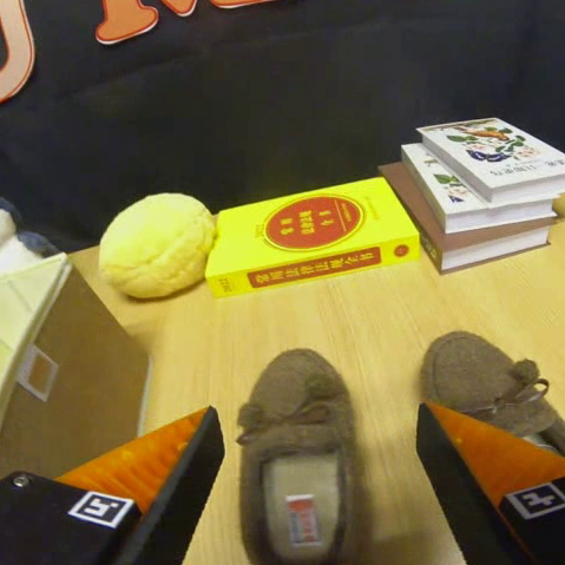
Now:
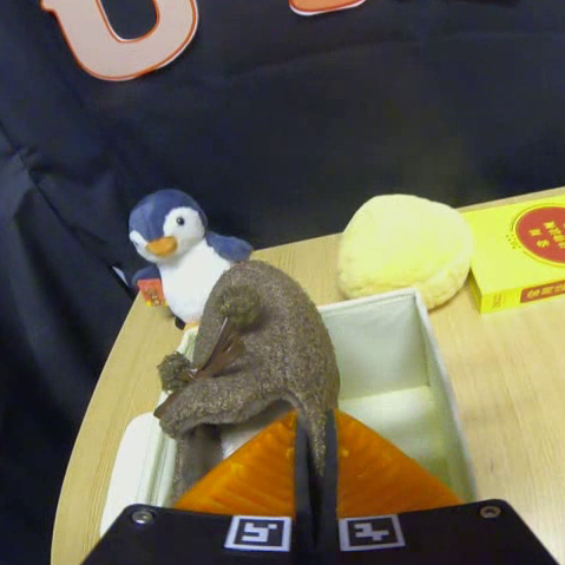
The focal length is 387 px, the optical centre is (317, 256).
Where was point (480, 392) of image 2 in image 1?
[183, 374]
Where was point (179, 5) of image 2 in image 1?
[22, 43]
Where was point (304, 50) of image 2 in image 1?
[114, 72]
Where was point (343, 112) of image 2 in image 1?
[145, 124]
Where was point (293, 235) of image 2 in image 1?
hidden
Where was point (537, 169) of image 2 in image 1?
[343, 161]
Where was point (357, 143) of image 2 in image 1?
[160, 151]
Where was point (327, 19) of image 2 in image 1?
[126, 45]
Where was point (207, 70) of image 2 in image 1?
[45, 95]
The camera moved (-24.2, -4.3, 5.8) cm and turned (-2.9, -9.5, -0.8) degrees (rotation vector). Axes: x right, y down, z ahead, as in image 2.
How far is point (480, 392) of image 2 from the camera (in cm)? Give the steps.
In image 1: (183, 374)
Lens distortion: too large to triangulate
Depth ~ 34.0 cm
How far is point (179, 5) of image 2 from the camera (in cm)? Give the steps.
In image 1: (22, 43)
Lens distortion: too large to triangulate
Depth ~ 45.3 cm
